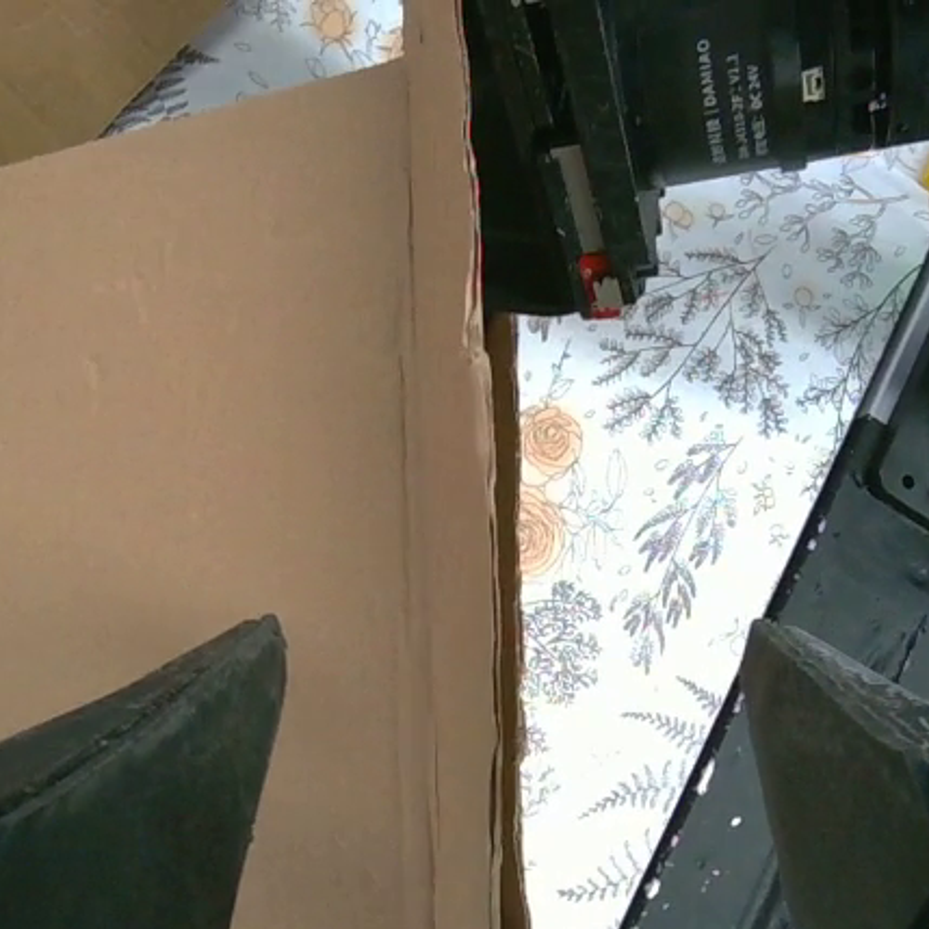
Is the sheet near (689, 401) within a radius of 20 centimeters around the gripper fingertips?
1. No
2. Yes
1.
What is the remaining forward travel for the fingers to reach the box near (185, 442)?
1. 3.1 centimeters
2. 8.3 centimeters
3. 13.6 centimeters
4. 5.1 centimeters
2.
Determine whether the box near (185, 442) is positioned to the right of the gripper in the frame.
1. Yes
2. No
2.
